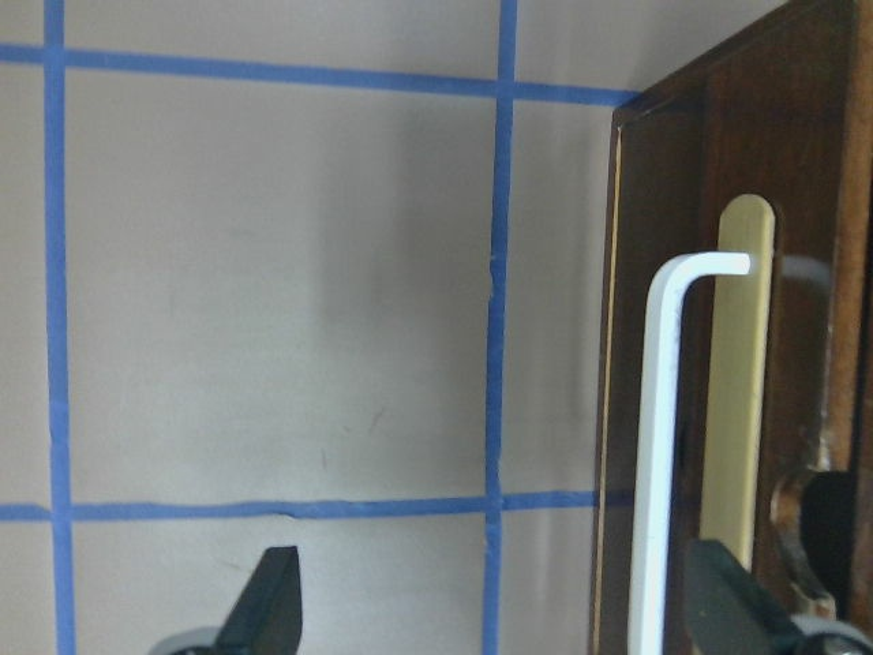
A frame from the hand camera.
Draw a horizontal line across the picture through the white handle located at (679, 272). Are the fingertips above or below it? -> Below.
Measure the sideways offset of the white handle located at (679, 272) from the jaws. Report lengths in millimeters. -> 74 mm to the right.
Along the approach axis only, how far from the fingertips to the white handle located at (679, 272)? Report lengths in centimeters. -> About 7.9 cm.
